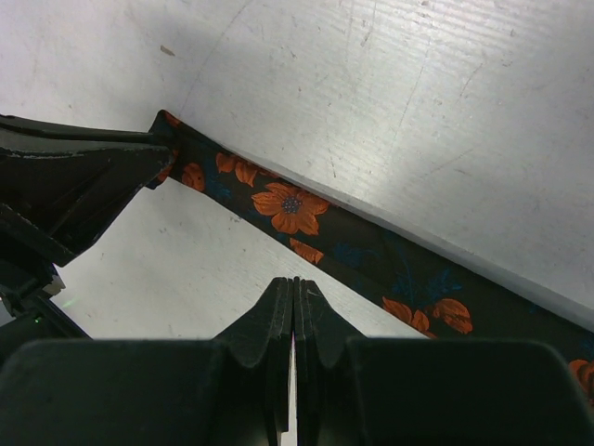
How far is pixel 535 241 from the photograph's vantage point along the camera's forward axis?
0.522 ft

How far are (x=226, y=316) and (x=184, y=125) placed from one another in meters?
0.145

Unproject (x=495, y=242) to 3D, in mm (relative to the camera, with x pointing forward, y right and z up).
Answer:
(168, 92, -9)

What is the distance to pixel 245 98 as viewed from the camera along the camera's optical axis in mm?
209

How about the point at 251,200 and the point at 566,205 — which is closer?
the point at 566,205

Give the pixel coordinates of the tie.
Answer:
(297, 205)

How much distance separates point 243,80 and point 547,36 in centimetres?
14.2

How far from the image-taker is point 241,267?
0.844 ft

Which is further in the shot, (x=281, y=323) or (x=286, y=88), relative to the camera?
(x=286, y=88)

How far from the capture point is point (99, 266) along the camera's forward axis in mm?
357

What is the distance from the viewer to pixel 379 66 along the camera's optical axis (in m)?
0.167

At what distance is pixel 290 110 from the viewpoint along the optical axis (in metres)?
0.197

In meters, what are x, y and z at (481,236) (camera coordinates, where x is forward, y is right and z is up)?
(0.170, 0.087, -0.007)

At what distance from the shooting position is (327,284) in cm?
22.5

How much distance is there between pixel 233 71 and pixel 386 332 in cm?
17.5

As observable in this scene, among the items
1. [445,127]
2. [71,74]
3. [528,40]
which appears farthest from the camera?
[71,74]

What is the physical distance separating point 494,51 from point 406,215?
0.262 ft

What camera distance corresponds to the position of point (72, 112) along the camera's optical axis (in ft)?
0.967
